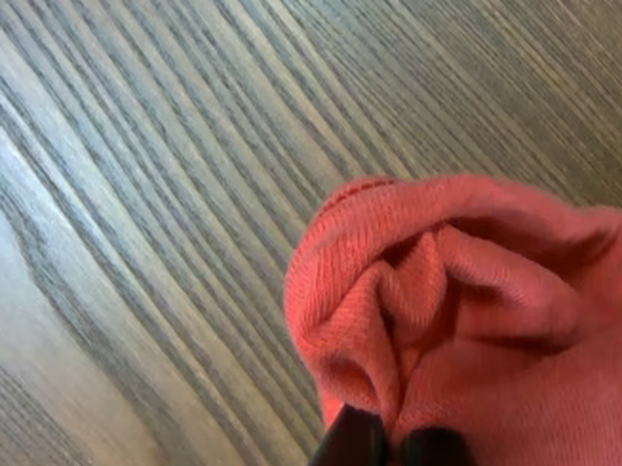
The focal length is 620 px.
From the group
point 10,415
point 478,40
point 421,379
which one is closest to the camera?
point 421,379

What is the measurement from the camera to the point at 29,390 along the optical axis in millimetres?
225

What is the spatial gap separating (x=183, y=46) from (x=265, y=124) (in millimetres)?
35

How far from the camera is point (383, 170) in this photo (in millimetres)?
192

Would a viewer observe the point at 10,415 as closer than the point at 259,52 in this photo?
No

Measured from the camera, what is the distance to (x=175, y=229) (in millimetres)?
207

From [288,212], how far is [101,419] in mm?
95

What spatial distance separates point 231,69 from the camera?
0.196m

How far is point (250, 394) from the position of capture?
0.211 metres

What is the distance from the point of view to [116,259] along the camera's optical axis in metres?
0.212

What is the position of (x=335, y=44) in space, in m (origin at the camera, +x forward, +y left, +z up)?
(0.189, -0.008, 0.058)

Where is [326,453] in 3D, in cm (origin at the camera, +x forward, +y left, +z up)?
(7.3, -0.2, -2.5)

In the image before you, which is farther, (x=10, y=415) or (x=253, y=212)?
(x=10, y=415)

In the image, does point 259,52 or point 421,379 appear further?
point 259,52

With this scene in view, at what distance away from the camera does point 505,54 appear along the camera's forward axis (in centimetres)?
17.9

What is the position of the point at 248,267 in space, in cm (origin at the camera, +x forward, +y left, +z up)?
(20.4, 1.9, -1.1)

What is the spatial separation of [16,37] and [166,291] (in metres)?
0.094

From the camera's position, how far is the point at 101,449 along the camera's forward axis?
0.734 ft

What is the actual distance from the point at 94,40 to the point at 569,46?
5.84 inches

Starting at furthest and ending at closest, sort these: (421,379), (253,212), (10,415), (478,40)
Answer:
(10,415) → (253,212) → (478,40) → (421,379)

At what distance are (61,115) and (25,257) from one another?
0.049m

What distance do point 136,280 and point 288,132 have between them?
70 mm

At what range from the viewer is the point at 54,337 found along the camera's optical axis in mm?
221
